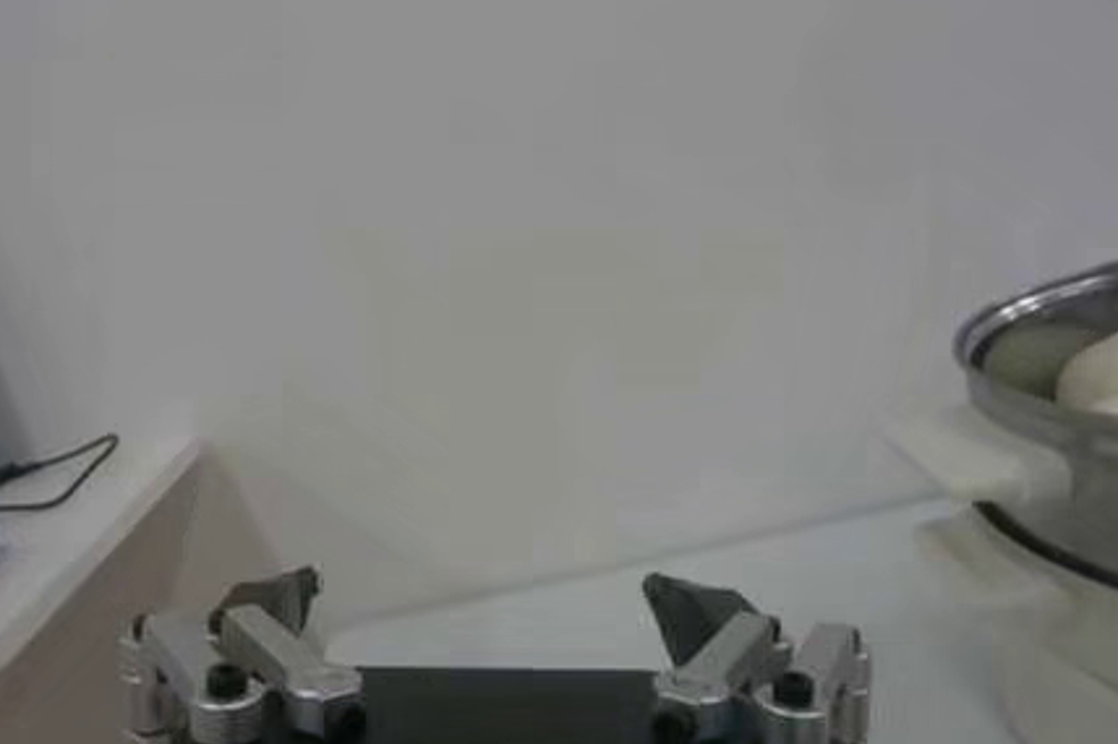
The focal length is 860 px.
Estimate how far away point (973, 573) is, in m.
0.404
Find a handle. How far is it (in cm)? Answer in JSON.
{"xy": [986, 465], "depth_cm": 37.0}
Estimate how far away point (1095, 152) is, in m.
0.652
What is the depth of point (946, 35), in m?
0.634
